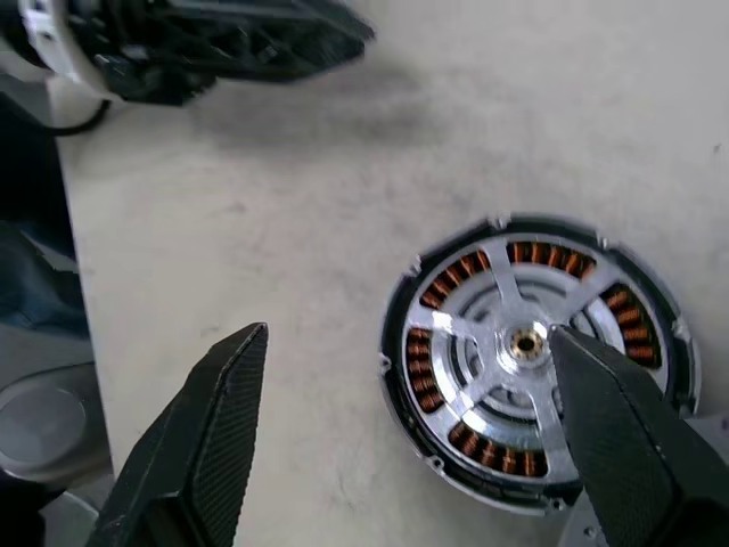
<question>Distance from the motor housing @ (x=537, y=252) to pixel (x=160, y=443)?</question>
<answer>12.3 cm</answer>
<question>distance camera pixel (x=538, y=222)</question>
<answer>14.8 cm</answer>
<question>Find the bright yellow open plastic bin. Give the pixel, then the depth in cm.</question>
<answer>not in frame</answer>
